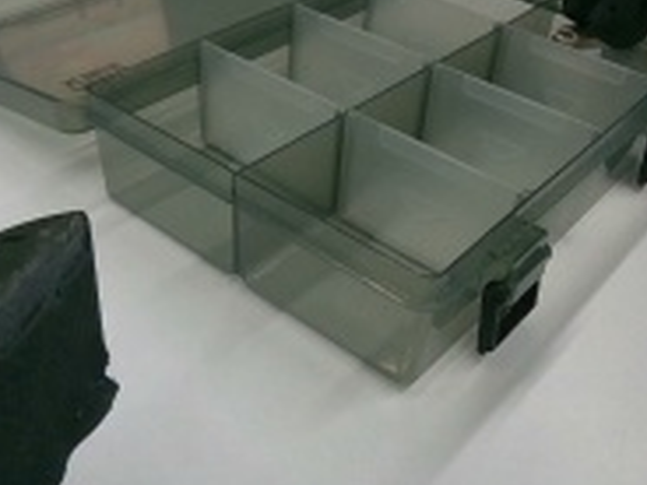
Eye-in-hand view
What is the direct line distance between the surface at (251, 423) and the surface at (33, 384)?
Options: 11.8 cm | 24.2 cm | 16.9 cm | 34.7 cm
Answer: 11.8 cm
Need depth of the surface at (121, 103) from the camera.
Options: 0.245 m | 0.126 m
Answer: 0.245 m
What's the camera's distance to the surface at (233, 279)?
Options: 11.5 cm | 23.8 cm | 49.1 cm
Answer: 23.8 cm
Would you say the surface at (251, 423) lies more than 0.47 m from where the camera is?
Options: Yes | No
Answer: No
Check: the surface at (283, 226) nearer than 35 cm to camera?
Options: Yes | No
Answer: Yes
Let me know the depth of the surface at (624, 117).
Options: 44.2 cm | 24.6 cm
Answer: 24.6 cm
